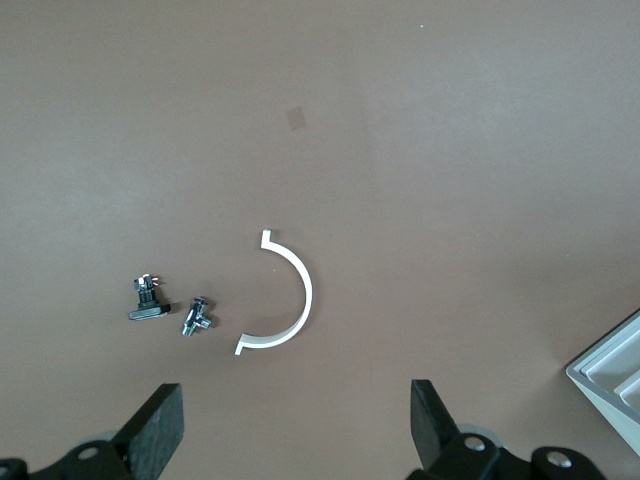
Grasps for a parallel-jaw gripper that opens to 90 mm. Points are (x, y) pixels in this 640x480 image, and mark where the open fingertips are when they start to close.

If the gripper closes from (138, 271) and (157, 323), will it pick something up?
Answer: Yes

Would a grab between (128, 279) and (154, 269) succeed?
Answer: No

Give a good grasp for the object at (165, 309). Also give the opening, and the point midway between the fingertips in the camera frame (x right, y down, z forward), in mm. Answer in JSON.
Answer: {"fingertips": [[142, 269], [155, 325]], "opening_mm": 89, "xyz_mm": [-265, 81, 588]}

